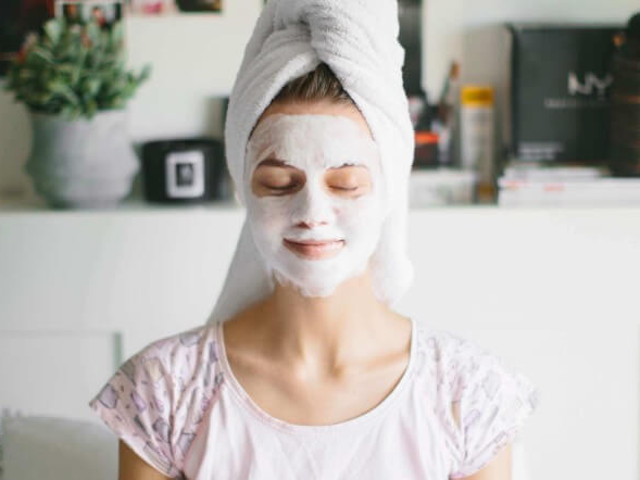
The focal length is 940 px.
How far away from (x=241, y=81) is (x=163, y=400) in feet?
1.33

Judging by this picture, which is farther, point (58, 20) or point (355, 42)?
point (58, 20)

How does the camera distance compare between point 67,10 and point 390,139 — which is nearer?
point 390,139

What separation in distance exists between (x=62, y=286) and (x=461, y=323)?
729mm

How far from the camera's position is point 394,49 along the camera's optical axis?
1.11 metres

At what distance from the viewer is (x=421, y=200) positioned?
175cm

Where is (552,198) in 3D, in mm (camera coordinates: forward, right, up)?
(1701, 421, 76)

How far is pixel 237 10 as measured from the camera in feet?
5.90

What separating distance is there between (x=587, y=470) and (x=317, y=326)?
34.5 inches

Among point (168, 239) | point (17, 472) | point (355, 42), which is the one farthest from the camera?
point (168, 239)

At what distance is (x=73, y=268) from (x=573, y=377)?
0.94m

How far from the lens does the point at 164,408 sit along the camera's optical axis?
3.85ft

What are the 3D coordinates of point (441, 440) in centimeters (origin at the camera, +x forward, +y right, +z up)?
(120, 15, -25)

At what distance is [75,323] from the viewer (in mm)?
1722

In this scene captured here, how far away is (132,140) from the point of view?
1.84m

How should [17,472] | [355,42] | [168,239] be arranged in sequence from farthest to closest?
1. [168,239]
2. [17,472]
3. [355,42]

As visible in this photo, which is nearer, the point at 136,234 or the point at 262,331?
the point at 262,331

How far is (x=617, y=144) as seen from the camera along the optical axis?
1690 millimetres

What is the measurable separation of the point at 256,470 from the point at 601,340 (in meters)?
0.84

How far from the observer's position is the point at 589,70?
1.74m

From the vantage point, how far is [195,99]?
1.83 metres

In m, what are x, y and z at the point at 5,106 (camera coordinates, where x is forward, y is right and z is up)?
(1.82, -0.61, 0.26)

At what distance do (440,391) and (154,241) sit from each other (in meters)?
0.69
